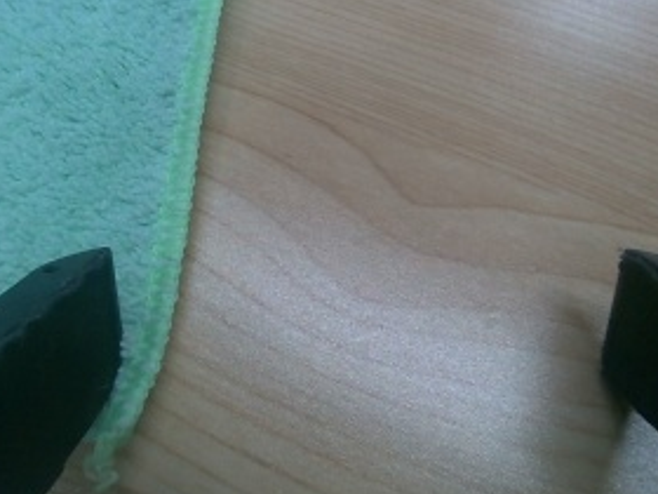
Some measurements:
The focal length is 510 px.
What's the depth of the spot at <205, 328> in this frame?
10.1 cm
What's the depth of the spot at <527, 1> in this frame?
13.8 cm
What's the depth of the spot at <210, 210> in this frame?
11.0 cm
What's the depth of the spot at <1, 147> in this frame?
10.1 cm
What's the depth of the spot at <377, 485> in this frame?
9.1 cm
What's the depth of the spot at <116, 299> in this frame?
8.4 cm
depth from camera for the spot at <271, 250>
10.7 cm
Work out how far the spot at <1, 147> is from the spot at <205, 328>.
5.5 cm
